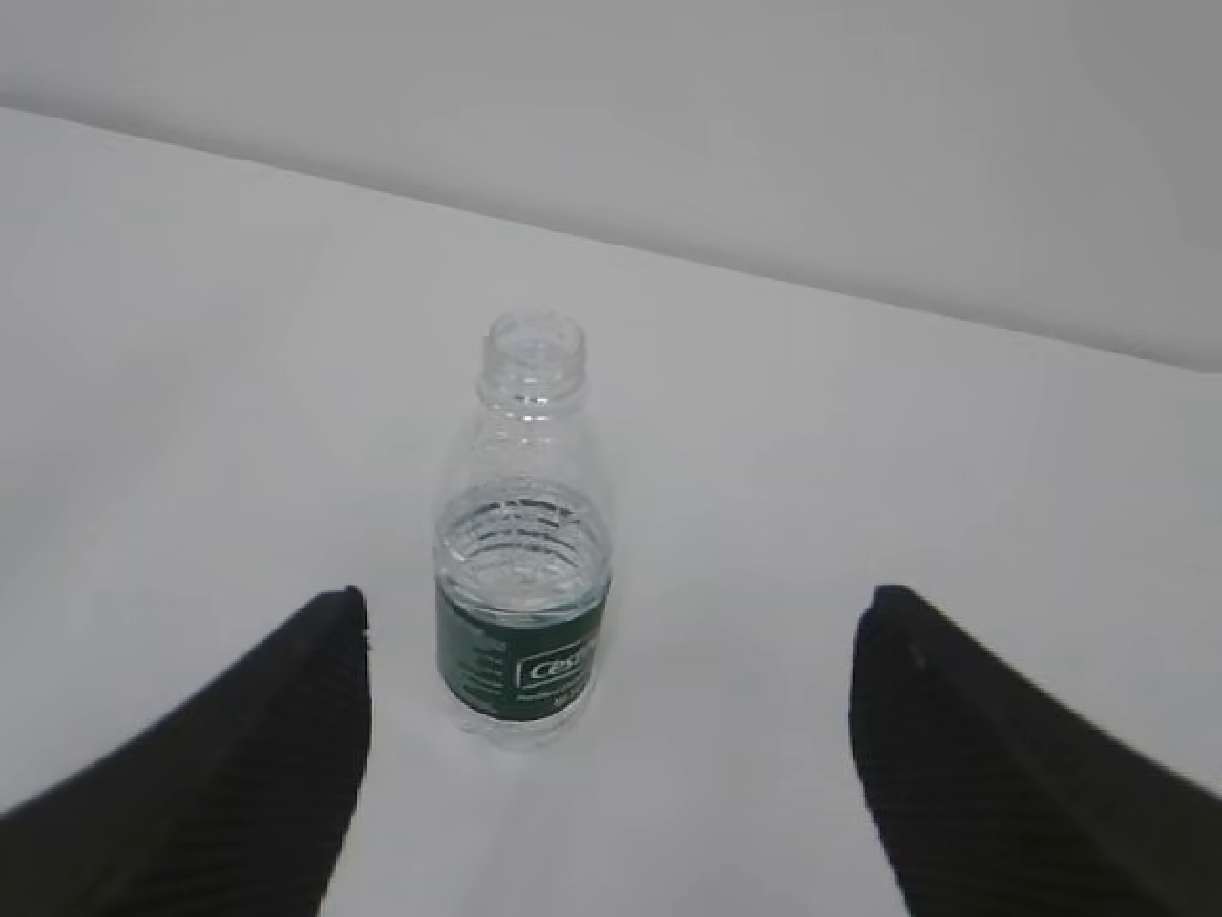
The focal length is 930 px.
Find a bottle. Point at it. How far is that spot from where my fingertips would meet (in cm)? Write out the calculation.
Where the fingertips would meet: at (606, 621), depth ≈ 12.1 cm
Bottle: at (522, 554), depth ≈ 29.5 cm
Ahead = object depth − fingertip depth = 29.5 − 12.1 = 17.4 cm
Right of the fingertips ≈ -2.8 cm
Down from the fingertips ≈ 1.6 cm
Distance = √(ahead² + right² + down²) = √(17.4² + (-2.8)² + 1.6²) = 17.7 cm
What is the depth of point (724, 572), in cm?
42.8
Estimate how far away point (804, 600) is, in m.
0.420
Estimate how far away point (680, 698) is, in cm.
37.6
